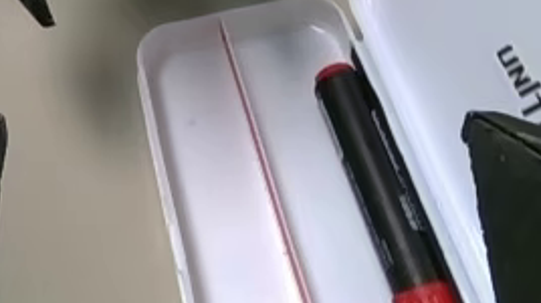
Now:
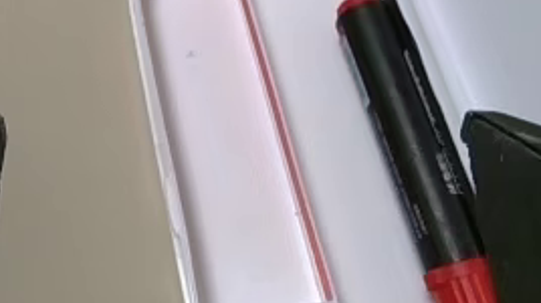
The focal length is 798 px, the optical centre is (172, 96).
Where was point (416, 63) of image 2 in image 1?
[382, 121]
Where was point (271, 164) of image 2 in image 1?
[261, 212]
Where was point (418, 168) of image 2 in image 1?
[385, 209]
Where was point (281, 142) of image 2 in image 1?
[269, 192]
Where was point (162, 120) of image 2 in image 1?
[167, 177]
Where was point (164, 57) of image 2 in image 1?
[168, 124]
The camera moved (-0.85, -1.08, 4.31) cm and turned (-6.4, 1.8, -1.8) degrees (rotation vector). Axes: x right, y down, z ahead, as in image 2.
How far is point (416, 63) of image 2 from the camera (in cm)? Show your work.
Match in image 1: (382, 121)
Lens distortion: small
Corrected for the turn = (382, 121) rotated by (6.4, -1.8, 1.8) degrees = (356, 38)
Shift in x = 356 − 416 = -60 px
Pixels from centre = 356 − 172 = 184 px
Depth = (focal length × move right − pixels from centre × move ahead) ÷ shift = (798 × (-0.85) − 184 × 4.31) ÷ (-60) = (-678.3 − 793.04) ÷ (-60) = -1471.34 ÷ (-60) = 24.5 cm
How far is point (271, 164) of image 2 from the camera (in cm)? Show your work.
Match in image 1: (261, 212)
Lens distortion: small
Corrected for the turn = (261, 212) rotated by (6.4, -1.8, 1.8) degrees = (233, 124)
Shift in y = 124 − 164 = -40 px
Pixels from centre = 124 − 96 = 28 px
Depth = (focal length × move down − pixels from centre × move ahead) ÷ shift = (798 × (-1.08) − 28 × 4.31) ÷ (-40) = (-861.84 − 120.68) ÷ (-40) = -982.52 ÷ (-40) = 24.6 cm
